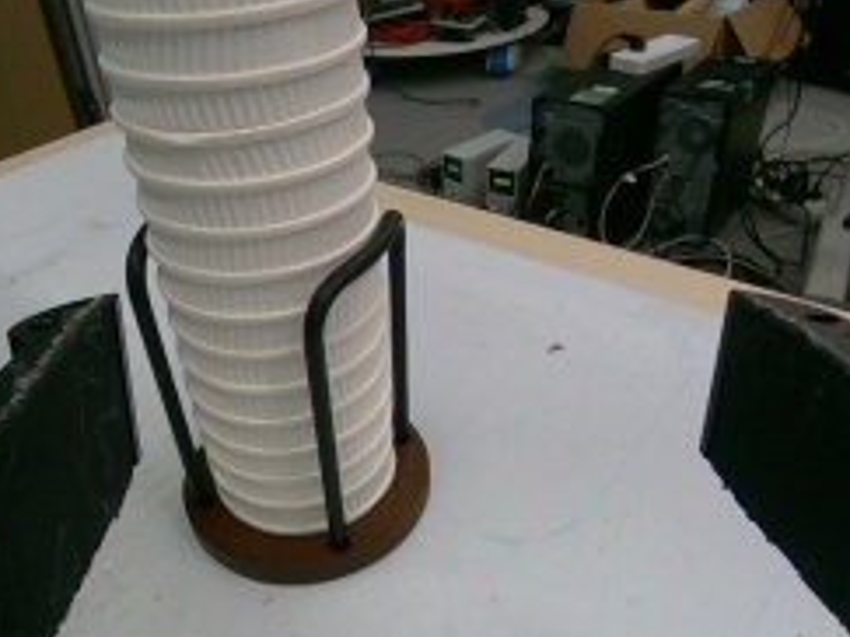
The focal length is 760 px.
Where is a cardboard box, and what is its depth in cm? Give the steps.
Pixel: (645, 5)
Edges: (570, 25), (797, 18)
Size in the image = √((797 − 570)² + (25 − 18)²) = 227 px
Physical size ≈ 70.5 cm
Distance from the camera = focal length × physical size ÷ size in the image = 760 × 70.5 ÷ 227 = 236.0 cm
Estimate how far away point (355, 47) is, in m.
0.211
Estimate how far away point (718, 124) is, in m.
1.583
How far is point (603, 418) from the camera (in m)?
0.355
